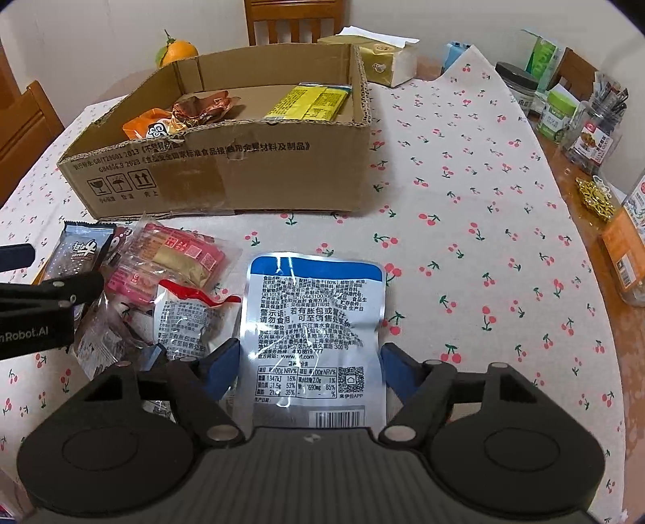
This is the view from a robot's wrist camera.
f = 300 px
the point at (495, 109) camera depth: 30.5 cm
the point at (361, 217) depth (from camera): 22.2 cm
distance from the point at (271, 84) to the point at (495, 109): 30.7 cm
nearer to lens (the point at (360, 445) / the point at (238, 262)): the point at (360, 445)
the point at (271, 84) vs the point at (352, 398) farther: the point at (271, 84)
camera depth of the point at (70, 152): 18.0 cm
